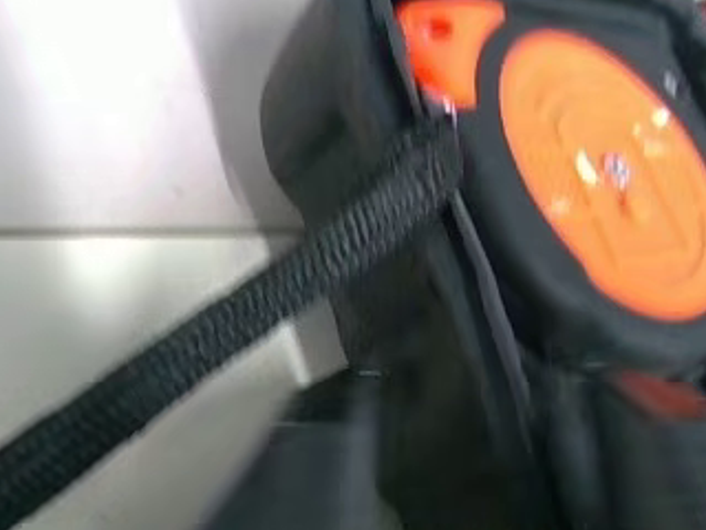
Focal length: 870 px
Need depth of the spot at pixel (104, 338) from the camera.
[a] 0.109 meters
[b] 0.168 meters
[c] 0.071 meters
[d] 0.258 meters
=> a
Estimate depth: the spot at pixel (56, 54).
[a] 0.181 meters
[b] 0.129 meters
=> b
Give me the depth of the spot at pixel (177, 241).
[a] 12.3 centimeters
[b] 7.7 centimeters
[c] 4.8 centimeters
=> a
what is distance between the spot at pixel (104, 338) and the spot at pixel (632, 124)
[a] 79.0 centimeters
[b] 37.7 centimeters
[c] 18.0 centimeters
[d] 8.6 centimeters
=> d
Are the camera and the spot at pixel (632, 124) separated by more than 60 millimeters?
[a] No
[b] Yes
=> b
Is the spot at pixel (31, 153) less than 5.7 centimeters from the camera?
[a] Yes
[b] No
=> b
